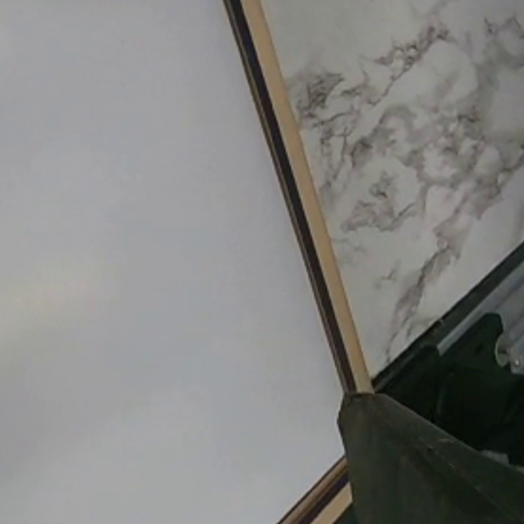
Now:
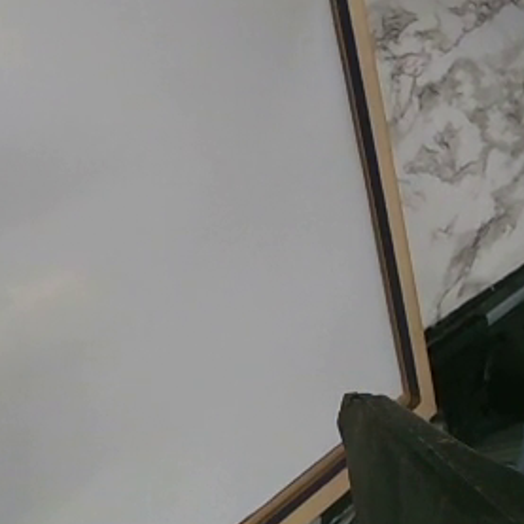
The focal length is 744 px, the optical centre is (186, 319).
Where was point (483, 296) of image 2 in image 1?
[432, 329]
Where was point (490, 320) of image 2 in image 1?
[441, 350]
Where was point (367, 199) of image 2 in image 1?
[306, 267]
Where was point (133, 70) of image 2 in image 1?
[55, 202]
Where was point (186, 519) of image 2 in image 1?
out of view
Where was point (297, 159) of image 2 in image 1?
[231, 246]
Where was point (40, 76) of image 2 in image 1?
out of view
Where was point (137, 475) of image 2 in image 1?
out of view
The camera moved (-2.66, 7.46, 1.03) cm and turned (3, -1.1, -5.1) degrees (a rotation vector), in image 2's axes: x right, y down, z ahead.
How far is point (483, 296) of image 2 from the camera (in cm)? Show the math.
Same point in image 1: (432, 329)
Lens distortion: small
With the camera's turn undone = (432, 329) rotated by (-3, 1.1, 5.1) degrees = (445, 391)
Disparity in y = 391 - 296 = 95 px
Pixels from centre = 391 - 319 = 72 px
Depth = (focal length * move down - pixels from centre * move ahead) / disparity = (744 * 7.46 - 72 * 1.03) / 95 = (5550.24 - 74.16) / 95 = 5476.08 / 95 = 57.6 cm
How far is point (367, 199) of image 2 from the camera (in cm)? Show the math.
Same point in image 1: (306, 267)
Lens distortion: small
With the camera's turn undone = (306, 267) rotated by (-3, 1.1, 5.1) degrees = (323, 317)
Disparity in y = 317 - 199 = 118 px
Pixels from centre = 317 - 319 = -2 px
Depth = (focal length * move down - pixels from centre * move ahead) / disparity = (744 * 7.46 - (-2) * 1.03) / 118 = (5550.24 - (-2.06)) / 118 = 5552.3 / 118 = 47.1 cm
